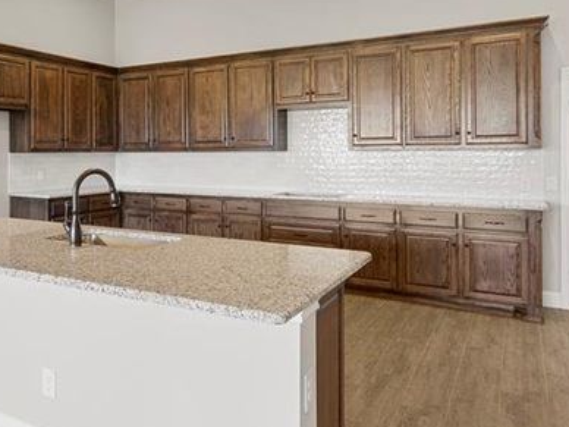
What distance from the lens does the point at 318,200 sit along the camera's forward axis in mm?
5114

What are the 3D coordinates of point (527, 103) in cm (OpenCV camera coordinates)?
(189, -92, 462)

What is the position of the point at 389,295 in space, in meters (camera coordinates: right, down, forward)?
(0.84, 0.67, 4.98)

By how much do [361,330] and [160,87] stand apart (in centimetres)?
358

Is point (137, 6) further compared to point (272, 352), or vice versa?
point (137, 6)

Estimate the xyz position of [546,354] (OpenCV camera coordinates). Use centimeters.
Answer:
(161, 86, 391)

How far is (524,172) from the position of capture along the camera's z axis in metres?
4.99

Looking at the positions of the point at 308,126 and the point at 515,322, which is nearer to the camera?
the point at 515,322

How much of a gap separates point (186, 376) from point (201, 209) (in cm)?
381

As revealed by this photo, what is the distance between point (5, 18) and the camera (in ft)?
16.1

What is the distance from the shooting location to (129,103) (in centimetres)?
621

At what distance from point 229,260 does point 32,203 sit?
3778mm

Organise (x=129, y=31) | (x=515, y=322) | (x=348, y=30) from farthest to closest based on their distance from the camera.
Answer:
(x=129, y=31) → (x=348, y=30) → (x=515, y=322)

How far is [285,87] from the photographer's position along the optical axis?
5.40 meters

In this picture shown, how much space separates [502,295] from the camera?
4.66 meters

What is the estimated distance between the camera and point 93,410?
216 centimetres

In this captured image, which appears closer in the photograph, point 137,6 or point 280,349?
point 280,349

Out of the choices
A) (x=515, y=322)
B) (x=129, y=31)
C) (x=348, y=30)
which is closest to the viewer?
(x=515, y=322)

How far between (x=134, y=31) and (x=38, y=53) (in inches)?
68.6

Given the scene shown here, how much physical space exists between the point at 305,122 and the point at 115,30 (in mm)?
2957

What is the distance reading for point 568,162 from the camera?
4.86 meters

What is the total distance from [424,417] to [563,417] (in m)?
0.68

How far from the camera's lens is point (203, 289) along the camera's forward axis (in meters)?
1.67
